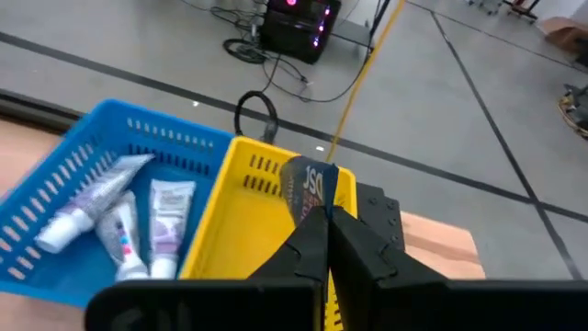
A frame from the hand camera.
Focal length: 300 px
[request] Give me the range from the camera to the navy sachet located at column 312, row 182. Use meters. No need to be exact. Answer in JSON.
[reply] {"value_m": 0.12}
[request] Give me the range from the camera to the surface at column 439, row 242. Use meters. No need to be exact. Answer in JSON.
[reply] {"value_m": 0.35}
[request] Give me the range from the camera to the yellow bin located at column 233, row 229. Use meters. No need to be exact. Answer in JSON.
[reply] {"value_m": 0.27}
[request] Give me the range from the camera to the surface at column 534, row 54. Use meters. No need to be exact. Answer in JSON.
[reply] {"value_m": 4.59}
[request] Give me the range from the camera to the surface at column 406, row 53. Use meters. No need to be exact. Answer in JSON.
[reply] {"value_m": 3.10}
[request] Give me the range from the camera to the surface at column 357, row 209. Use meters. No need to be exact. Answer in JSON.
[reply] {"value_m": 0.30}
